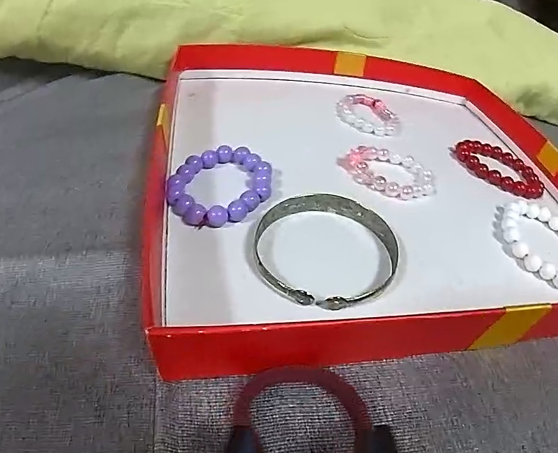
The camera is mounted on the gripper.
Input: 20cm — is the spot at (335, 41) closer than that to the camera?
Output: Nope.
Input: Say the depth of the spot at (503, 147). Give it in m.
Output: 0.310m.
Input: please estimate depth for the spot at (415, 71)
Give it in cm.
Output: Looks like 35.1cm.
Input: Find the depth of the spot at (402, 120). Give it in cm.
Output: It's about 30.6cm away.
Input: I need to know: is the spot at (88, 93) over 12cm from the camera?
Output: Yep.
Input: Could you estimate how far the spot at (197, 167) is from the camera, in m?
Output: About 0.221m from the camera.
